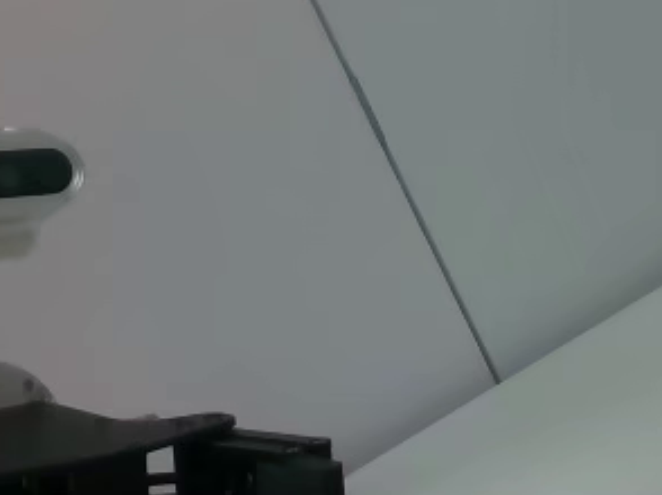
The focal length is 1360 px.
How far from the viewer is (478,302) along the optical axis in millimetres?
925

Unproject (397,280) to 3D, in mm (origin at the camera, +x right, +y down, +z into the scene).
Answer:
(44, 22, 905)

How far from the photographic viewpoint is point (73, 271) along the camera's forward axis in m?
0.843

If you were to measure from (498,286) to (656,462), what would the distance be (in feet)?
0.873

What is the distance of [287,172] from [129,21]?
132 millimetres

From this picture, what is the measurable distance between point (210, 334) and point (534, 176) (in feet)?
0.799

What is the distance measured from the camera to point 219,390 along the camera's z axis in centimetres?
88.0

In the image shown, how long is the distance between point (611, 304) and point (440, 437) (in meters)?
0.173

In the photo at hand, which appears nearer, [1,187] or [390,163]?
[1,187]

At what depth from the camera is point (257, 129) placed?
2.829 feet

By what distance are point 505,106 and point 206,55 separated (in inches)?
8.06

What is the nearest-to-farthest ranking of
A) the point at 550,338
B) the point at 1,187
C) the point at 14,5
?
the point at 1,187, the point at 14,5, the point at 550,338

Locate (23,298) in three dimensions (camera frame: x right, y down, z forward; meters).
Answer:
(-0.180, 0.030, 0.837)

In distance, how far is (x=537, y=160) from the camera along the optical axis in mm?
925

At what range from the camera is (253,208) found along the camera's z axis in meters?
0.868

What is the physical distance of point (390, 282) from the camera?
90.4cm

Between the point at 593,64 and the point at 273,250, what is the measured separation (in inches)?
10.12

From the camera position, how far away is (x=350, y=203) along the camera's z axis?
0.888 meters

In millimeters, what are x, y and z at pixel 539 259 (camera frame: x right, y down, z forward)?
(144, 9, 934)

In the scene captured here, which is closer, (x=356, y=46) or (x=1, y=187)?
(x=1, y=187)

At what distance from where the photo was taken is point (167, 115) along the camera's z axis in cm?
84.5

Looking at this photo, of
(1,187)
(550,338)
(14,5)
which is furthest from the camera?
(550,338)
